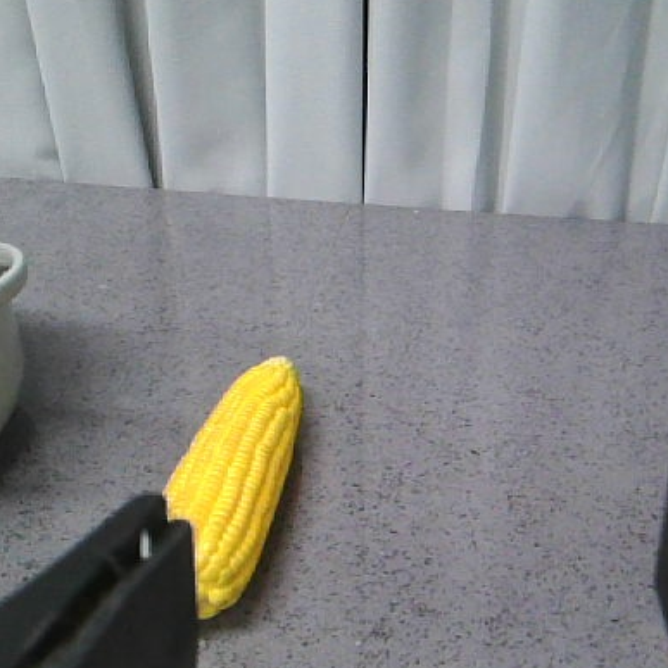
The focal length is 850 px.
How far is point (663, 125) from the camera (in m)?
0.736
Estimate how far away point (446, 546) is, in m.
0.413
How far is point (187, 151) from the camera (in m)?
0.791
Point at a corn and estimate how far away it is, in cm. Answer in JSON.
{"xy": [225, 485], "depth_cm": 37.6}
